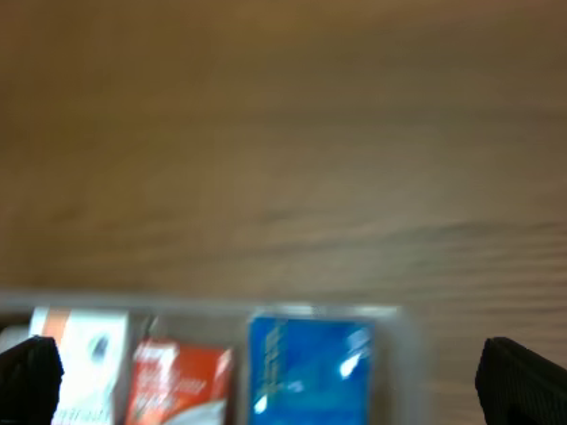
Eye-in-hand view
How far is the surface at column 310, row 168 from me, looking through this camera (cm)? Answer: 36.9 centimeters
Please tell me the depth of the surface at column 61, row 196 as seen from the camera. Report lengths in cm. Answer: 39.1 centimeters
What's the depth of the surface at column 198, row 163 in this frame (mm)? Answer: 383 millimeters
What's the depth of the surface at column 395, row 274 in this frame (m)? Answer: 0.341 meters
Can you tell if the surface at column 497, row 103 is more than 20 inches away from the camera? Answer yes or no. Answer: no
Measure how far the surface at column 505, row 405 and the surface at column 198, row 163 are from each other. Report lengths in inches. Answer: 12.9 inches
